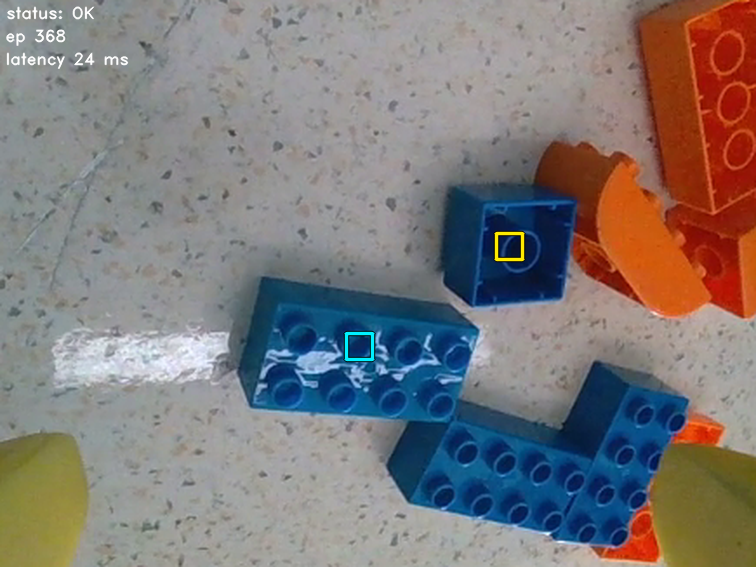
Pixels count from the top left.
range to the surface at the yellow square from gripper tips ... 0.12 metres.
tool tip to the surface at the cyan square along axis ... 0.08 metres.
